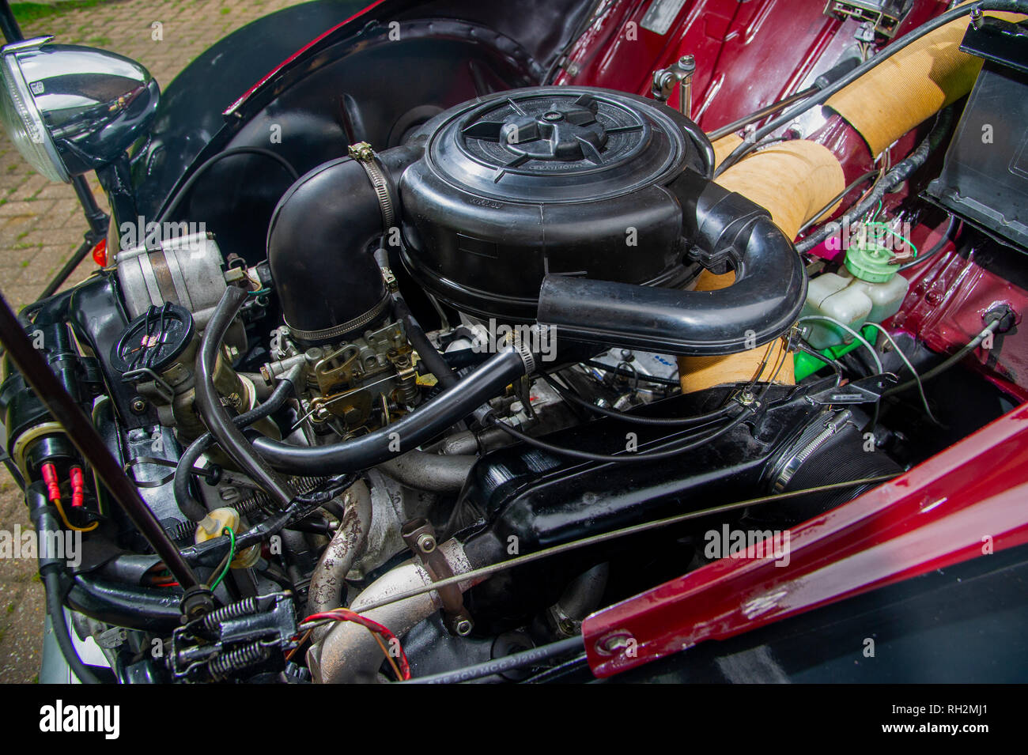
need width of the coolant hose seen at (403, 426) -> I'd estimate 0.9 inches.
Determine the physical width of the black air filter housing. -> I'd estimate 9.3 inches.
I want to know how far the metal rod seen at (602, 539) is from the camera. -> Depth: 25.6 inches.
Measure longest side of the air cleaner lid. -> I make the air cleaner lid about 8.3 inches.
